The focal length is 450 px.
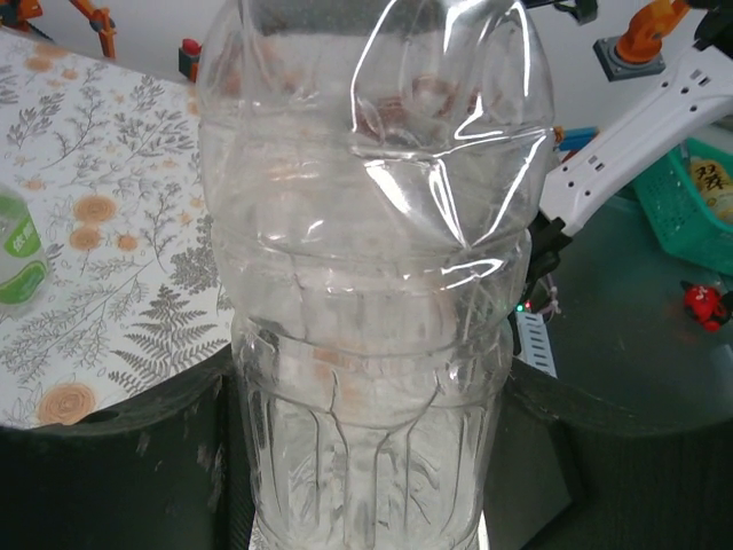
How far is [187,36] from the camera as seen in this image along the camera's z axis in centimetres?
66.0

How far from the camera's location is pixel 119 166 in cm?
52.2

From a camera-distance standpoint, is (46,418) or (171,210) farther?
(171,210)

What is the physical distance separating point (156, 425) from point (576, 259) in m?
0.722

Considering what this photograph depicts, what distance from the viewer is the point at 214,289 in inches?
18.47

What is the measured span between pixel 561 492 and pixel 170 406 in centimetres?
6.7

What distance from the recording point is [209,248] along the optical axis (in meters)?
0.497

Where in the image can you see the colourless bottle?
(367, 287)

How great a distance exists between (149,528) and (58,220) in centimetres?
48.8

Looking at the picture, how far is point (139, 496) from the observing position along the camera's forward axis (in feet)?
0.211

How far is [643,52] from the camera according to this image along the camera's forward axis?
61.2 centimetres

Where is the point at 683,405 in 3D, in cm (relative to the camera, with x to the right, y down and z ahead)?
(42.1, 16.9, 58.2)

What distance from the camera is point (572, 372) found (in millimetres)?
559

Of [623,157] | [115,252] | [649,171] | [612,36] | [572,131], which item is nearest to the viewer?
[623,157]

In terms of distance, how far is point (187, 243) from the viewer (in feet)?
1.614

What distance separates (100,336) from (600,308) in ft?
2.061

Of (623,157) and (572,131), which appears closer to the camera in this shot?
(623,157)

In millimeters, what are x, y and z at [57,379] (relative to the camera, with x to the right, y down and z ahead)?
(-257, 88, 375)
